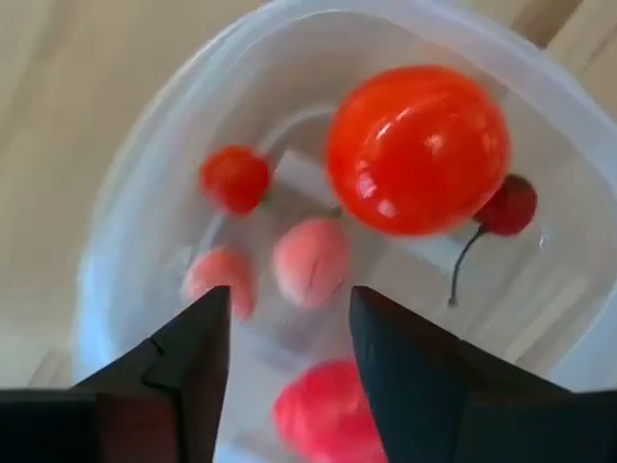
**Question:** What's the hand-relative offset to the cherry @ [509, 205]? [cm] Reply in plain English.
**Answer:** It's 7.6 cm right, 1.6 cm up and 4.1 cm forward.

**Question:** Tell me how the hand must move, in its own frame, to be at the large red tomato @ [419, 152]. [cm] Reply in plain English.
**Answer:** 3.4 cm right, 3.8 cm up and 2.0 cm forward, relative to the hand.

